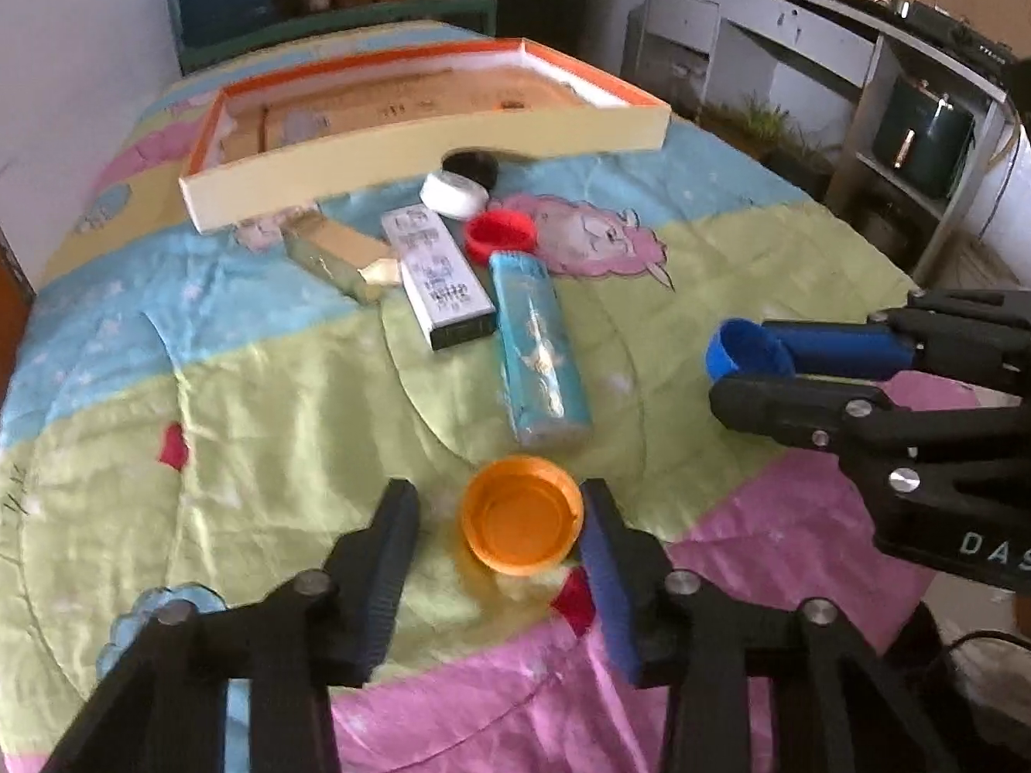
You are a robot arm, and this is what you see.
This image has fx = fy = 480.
Operator: I want to know how far the wide shallow cardboard box at <426, 138> is from the white counter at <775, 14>. [m]
Robot: About 1.264 m, straight-line.
Operator: Compare the blue cap at <745, 351> with the orange cap at <521, 513>: which one is closer to the camera?
Robot: The orange cap, by the look of it.
Operator: I need to know which of the white counter and the quilt-covered bed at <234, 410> is farther from the camera.
Robot: the white counter
Operator: I'm about to grab the white printed box at <443, 278>. How wide is it in m?
Robot: About 0.026 m.
